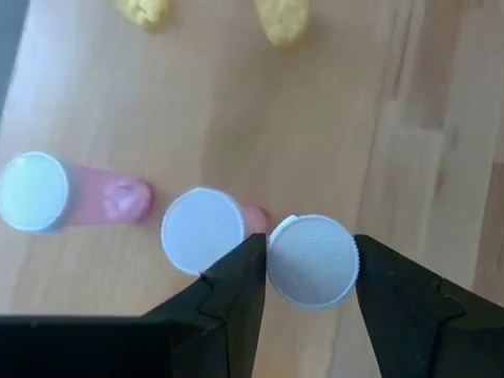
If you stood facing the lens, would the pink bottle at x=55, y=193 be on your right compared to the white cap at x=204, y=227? yes
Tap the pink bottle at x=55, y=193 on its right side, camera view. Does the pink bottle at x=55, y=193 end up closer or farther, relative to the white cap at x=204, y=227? farther
